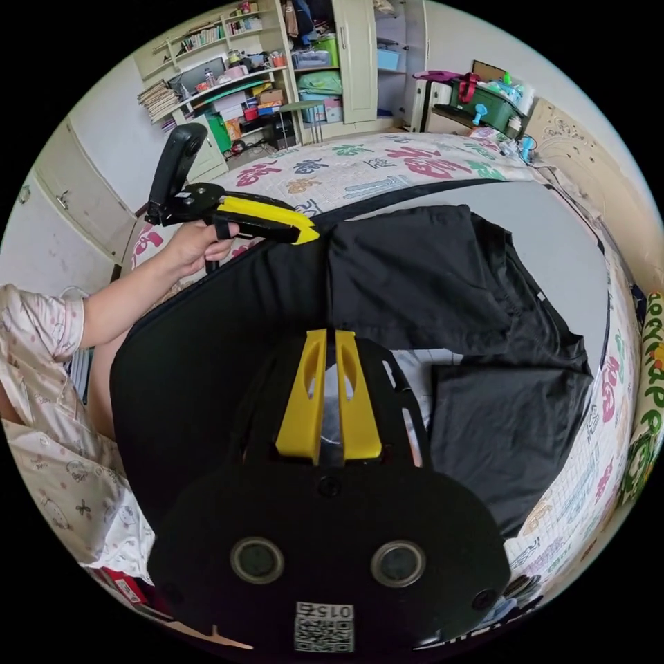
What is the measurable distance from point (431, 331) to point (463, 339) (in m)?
0.058

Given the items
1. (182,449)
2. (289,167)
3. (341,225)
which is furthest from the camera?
(289,167)

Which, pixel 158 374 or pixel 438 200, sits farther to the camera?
pixel 438 200

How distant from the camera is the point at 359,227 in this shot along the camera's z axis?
13.90 inches

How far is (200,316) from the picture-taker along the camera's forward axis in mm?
345

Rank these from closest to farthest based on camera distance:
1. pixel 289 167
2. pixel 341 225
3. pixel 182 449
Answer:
pixel 182 449 < pixel 341 225 < pixel 289 167

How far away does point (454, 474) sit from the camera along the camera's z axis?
22.0 cm

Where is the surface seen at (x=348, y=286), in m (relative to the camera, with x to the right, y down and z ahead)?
(0.027, -0.089, 0.333)

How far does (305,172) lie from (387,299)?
61.0 cm

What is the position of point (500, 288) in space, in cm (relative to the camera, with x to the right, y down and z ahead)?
(34.3, -9.9, 30.7)

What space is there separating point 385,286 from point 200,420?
394 mm

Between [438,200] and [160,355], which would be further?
[438,200]

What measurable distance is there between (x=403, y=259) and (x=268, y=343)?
282 millimetres

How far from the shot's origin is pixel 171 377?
0.981ft

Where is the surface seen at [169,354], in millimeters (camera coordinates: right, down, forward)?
(-334, 35, 316)

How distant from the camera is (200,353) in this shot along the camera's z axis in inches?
12.43

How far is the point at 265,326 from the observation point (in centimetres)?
32.3

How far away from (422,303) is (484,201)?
53.4cm

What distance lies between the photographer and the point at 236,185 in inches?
22.99

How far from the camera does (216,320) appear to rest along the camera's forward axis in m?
0.338

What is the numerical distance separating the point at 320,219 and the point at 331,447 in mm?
471

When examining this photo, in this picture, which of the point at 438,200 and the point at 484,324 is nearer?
the point at 484,324

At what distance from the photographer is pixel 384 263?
13.27 inches
